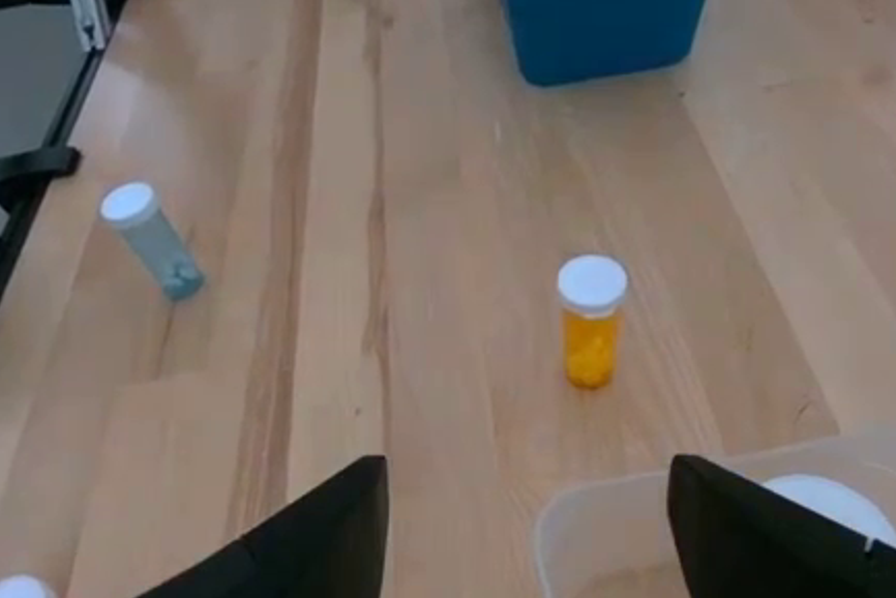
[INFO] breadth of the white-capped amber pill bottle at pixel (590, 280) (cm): 2.1
